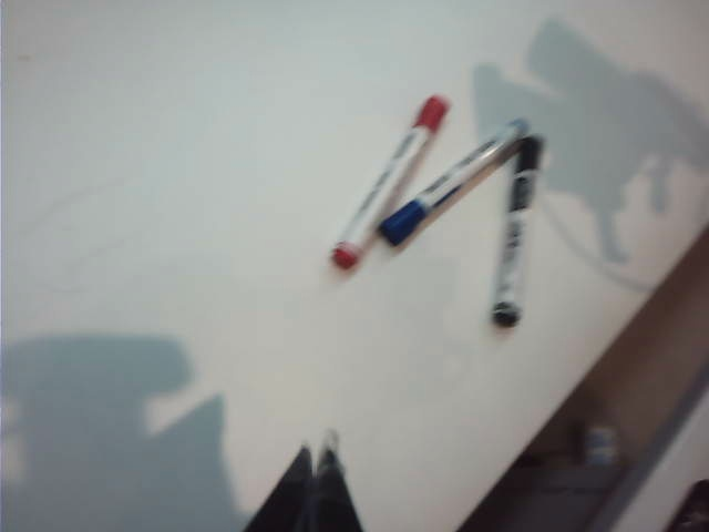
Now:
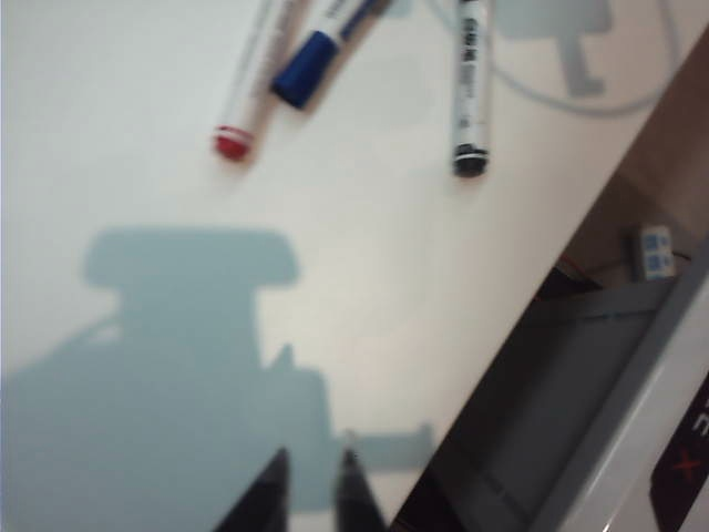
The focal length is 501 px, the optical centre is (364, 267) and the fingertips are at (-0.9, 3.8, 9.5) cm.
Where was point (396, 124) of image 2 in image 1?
[454, 276]
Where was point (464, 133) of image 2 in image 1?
[503, 294]
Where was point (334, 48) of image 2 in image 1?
[425, 214]
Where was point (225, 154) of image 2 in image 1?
[338, 263]
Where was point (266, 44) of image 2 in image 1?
[384, 198]
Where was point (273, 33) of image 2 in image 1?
[389, 192]
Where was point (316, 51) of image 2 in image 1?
[412, 212]
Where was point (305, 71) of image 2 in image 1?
[405, 223]
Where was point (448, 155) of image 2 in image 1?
[488, 307]
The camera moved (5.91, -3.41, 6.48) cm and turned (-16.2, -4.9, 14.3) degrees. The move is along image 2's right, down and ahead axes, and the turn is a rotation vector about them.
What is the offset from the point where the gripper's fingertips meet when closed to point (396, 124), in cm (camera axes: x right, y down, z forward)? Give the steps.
In image 1: (454, 276)
Lens distortion: small
With the camera's turn undone = (454, 276) rotated by (16.2, 4.9, -14.3) degrees = (485, 101)
Shift in x = 485 - 396 = 89 px
Pixels from centre = 485 - 364 = 121 px
Depth = (focal length · move right - pixels from centre · move ahead) / shift = (501 · 5.91 - 121 · 6.48) / 89 = (2960.91 - 784.08) / 89 = 2176.83 / 89 = 24.5 cm
Right of the camera = (x - centre x) · depth / focal length = (396 - 364) · 24.5 / 501 = 1.6 cm
Down from the camera = (y - centre y) · depth / focal length = (124 - 267) · 24.5 / 501 = -7.0 cm
Offset = (right, down, depth) - fingertips = (1.6, -7.0, 24.5) - (-0.9, 3.8, 9.5) = (2.5, -10.8, 15.0) cm
Between the fingers? no
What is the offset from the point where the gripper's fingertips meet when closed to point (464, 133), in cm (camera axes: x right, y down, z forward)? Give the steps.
In image 1: (503, 294)
Lens distortion: small
With the camera's turn undone = (503, 294) rotated by (16.2, 4.9, -14.3) degrees = (540, 107)
Shift in x = 540 - 464 = 76 px
Pixels from centre = 540 - 364 = 176 px
Depth = (focal length · move right - pixels from centre · move ahead) / shift = (501 · 5.91 - 176 · 6.48) / 76 = (2960.91 - 1140.48) / 76 = 1820.43 / 76 = 24.0 cm
Right of the camera = (x - centre x) · depth / focal length = (464 - 364) · 24.0 / 501 = 4.8 cm
Down from the camera = (y - centre y) · depth / focal length = (133 - 267) · 24.0 / 501 = -6.4 cm
Offset = (right, down, depth) - fingertips = (4.8, -6.4, 24.0) - (-0.9, 3.8, 9.5) = (5.7, -10.2, 14.5) cm
Between the fingers? no
